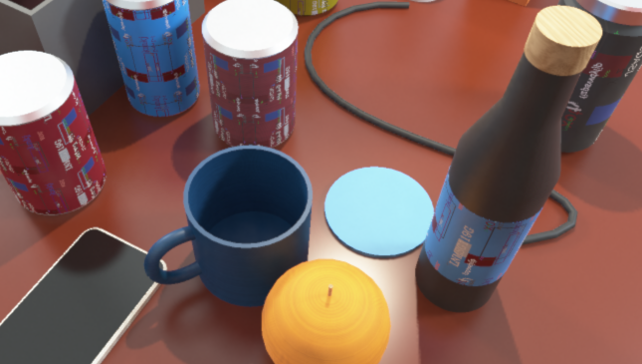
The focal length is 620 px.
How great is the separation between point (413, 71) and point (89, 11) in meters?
0.304

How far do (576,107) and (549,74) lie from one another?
0.235 metres

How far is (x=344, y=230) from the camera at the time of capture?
1.600 ft

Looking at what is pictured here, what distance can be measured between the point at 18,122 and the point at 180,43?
154 millimetres

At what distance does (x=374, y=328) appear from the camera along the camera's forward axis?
37.1 centimetres

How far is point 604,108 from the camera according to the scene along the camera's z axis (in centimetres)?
51.2

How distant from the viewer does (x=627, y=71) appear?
18.99 inches

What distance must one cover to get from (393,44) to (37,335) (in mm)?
430

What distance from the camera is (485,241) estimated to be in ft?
1.247

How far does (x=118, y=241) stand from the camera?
464 mm

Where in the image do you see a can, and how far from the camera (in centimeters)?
[251,70], 46.4 centimeters

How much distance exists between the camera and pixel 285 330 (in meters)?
0.366

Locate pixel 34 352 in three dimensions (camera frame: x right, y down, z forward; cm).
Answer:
(-19.4, 11.5, 40.6)

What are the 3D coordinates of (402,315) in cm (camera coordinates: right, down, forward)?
(5.9, 9.7, 44.9)

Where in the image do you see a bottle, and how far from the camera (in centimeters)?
[505, 167], 33.7 centimeters

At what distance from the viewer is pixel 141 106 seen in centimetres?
54.7
